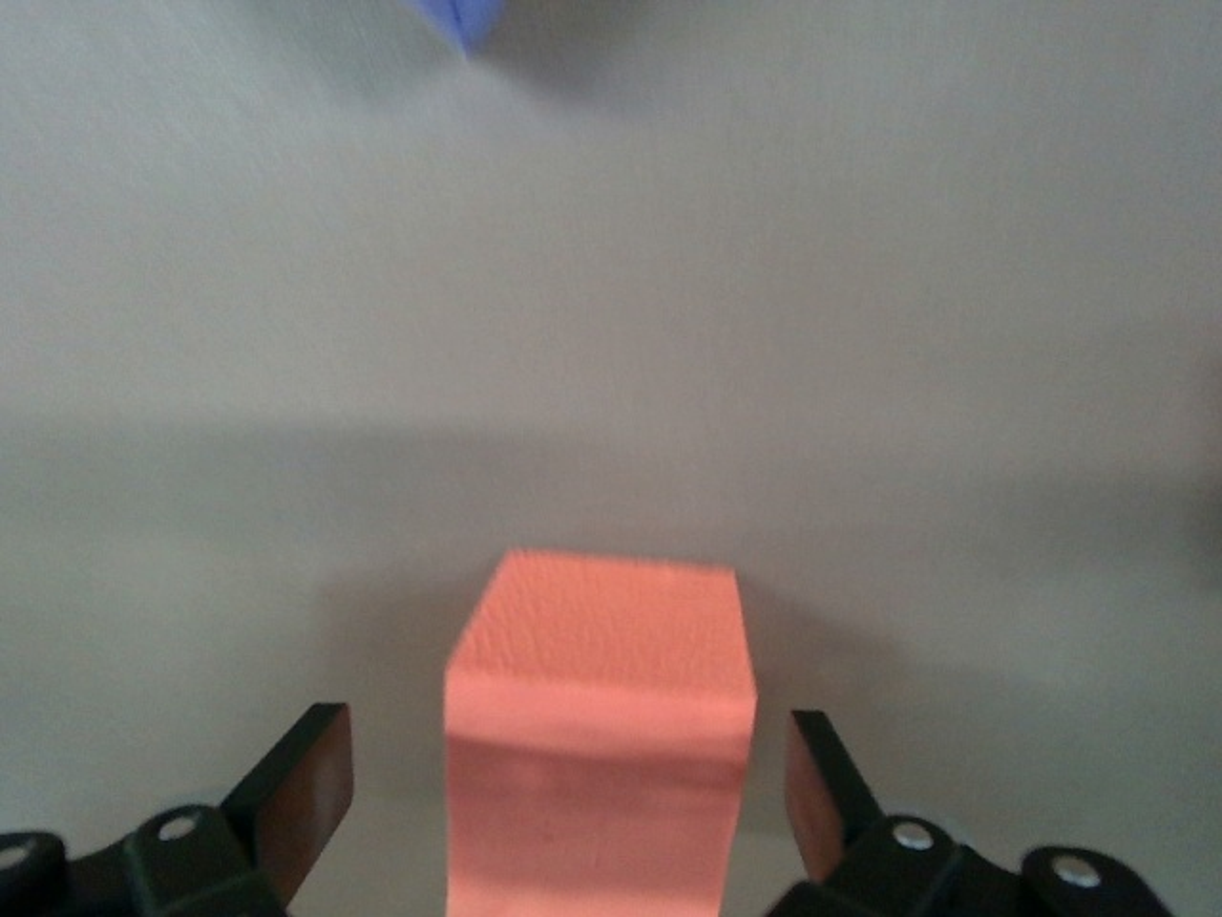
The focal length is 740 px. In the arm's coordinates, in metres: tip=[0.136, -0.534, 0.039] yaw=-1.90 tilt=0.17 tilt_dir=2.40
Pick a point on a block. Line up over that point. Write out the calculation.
Block: at (600, 682)
Spot straight below the gripper: (570, 746)
Gap right in the picture ~ 0.009 m
Gap up in the picture ~ 0.026 m
Picture right, in the arm's axes = (cos(yaw), sin(yaw)) = (cos(-1.90), sin(-1.90)) = (-0.323, -0.946)
Picture up, in the arm's axes = (-sin(yaw), cos(yaw)) = (0.946, -0.323)
Move = gap right * picture right + gap up * picture up = 0.009 * (-0.323, -0.946) + 0.026 * (0.946, -0.323) = (0.022, -0.017) m
Goal = tip + move = (0.136, -0.534) + (0.022, -0.017) = (0.158, -0.551) m
Length of the move = sqrt(0.022**2 + (-0.017)**2) = 0.028 m
Lined up before moving (within 0.02 m)? 0.028 >= 0.02, so no
